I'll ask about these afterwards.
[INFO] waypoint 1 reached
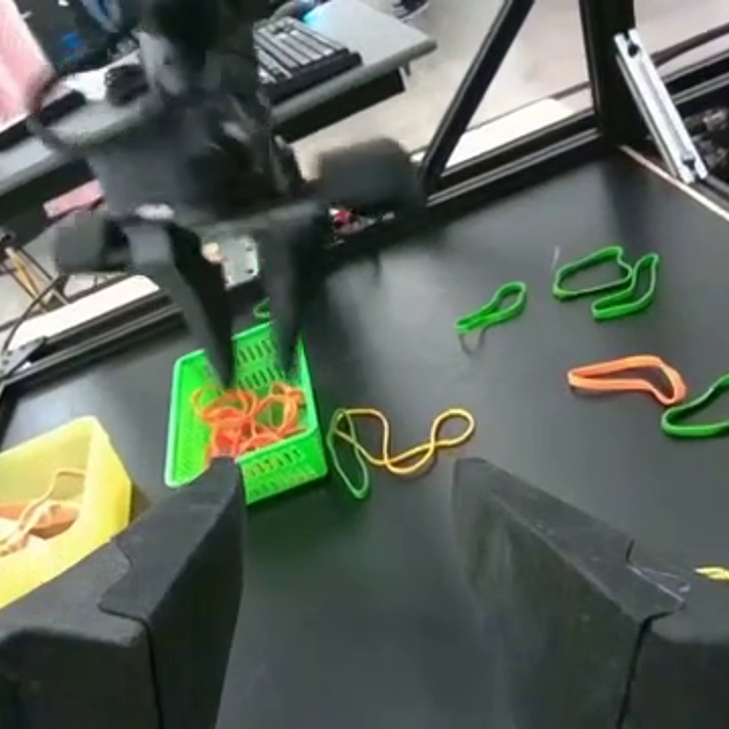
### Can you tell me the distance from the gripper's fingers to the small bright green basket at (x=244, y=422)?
0.43 m

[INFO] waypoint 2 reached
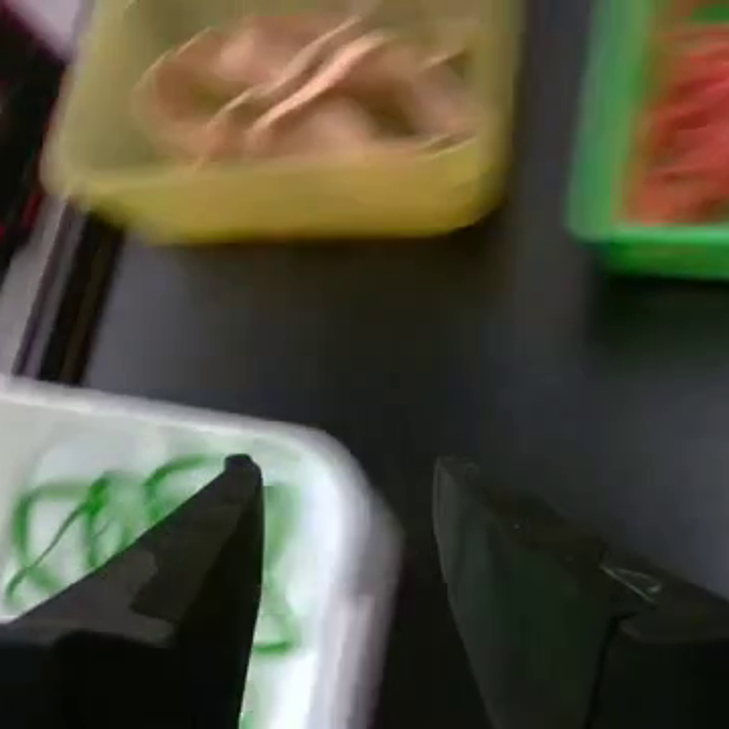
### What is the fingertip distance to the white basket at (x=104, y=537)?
0.21 m

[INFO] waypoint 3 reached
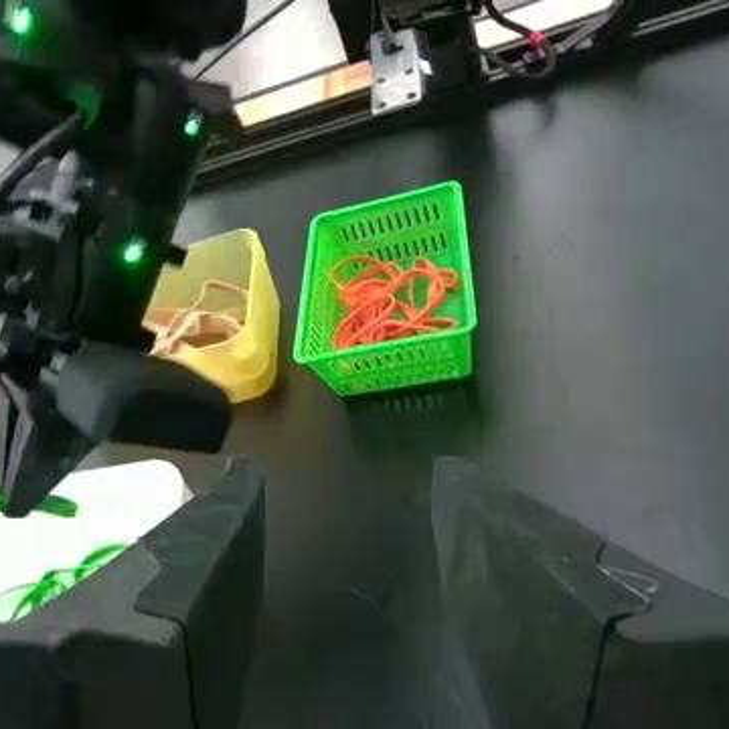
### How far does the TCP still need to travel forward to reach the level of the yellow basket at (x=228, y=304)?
0.43 m

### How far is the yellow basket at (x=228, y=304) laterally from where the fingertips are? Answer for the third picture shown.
0.06 m to the left

